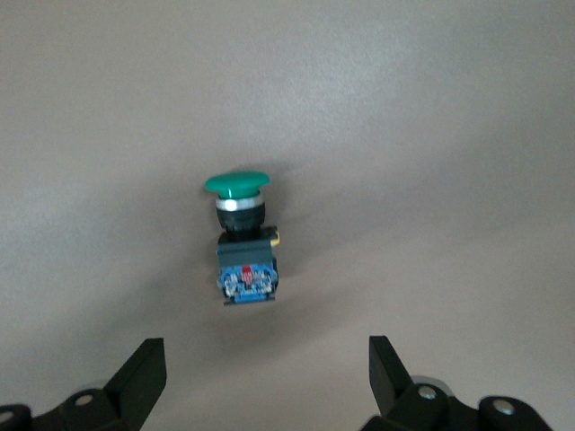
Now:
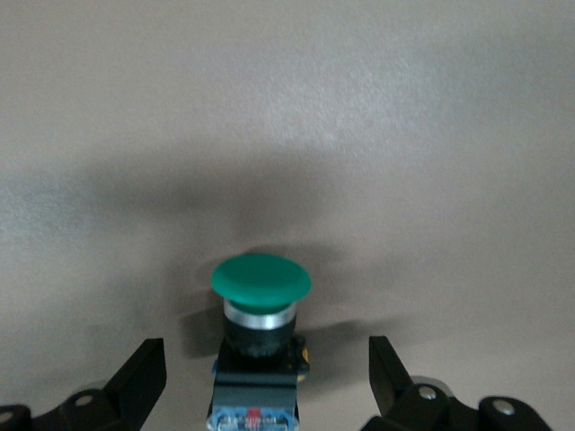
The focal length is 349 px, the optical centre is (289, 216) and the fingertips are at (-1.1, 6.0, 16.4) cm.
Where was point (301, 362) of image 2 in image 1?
[273, 234]
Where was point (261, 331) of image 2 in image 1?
[241, 211]
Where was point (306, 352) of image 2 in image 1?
[278, 233]
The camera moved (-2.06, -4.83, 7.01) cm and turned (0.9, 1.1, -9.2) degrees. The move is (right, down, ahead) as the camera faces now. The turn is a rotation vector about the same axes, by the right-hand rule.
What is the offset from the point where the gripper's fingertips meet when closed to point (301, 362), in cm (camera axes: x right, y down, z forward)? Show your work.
Match in image 1: (273, 234)
Lens distortion: small
With the camera's turn undone = (273, 234) rotated by (-0.9, -1.1, 9.2) degrees = (263, 236)
Disparity in y = 236 − 362 = -126 px
Pixels from centre = 236 − 216 = 20 px
Depth = (focal length × move down − pixels from centre × move ahead) ÷ disparity = (349 × (-4.83) − 20 × 7.01) ÷ (-126) = (-1685.67 − 140.2) ÷ (-126) = -1825.87 ÷ (-126) = 14.5 cm
Right of the camera = (x − centre x) × depth ÷ focal length = (301 − 289) × 14.5 ÷ 349 = 0.5 cm
Down from the camera = (y − centre y) × depth ÷ focal length = (362 − 216) × 14.5 ÷ 349 = 6.1 cm
From the fingertips = (right, down, depth) − fingertips = (0.5, 6.1, 14.5) − (-1.1, 6.0, 16.4) = (1.6, 0.1, -1.9) cm
Between the fingers? yes
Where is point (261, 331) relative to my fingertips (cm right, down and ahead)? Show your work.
Match in image 1: (241, 211)
Lens distortion: small
With the camera's turn undone = (241, 211) rotated by (-0.9, -1.1, 9.2) degrees = (235, 208)
Disparity in y = 208 − 331 = -123 px
Pixels from centre = 208 − 216 = -8 px
Depth = (focal length × move down − pixels from centre × move ahead) ÷ disparity = (349 × (-4.83) − (-8) × 7.01) ÷ (-123) = (-1685.67 − (-56.08)) ÷ (-123) = -1629.59 ÷ (-123) = 13.2 cm
Right of the camera = (x − centre x) × depth ÷ focal length = (261 − 289) × 13.2 ÷ 349 = -1.1 cm
Down from the camera = (y − centre y) × depth ÷ focal length = (331 − 216) × 13.2 ÷ 349 = 4.3 cm
From the fingertips = (right, down, depth) − fingertips = (-1.1, 4.3, 13.2) − (-1.1, 6.0, 16.4) = (0.0, -1.7, -3.2) cm
Between the fingers? no
